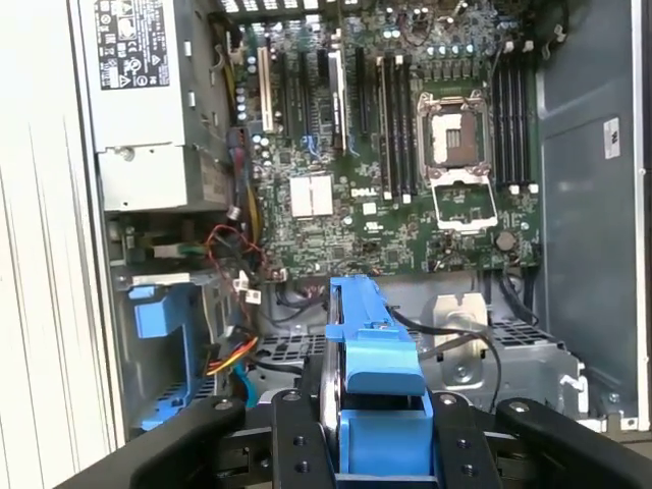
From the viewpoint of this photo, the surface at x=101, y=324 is 12.2 inches away.
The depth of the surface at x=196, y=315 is 14.3 inches.
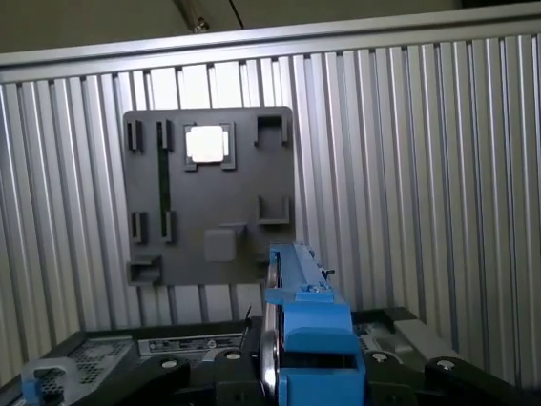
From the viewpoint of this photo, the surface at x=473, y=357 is 19.0 inches away.
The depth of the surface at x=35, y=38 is 51.2 inches.
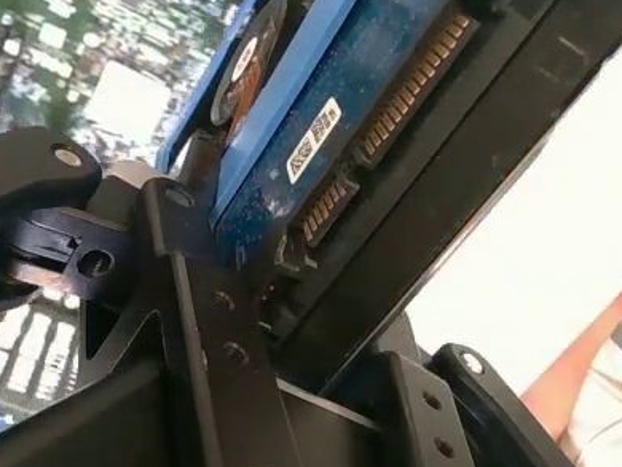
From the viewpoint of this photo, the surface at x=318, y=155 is 4.3 inches away.
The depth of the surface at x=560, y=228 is 22.5 inches.
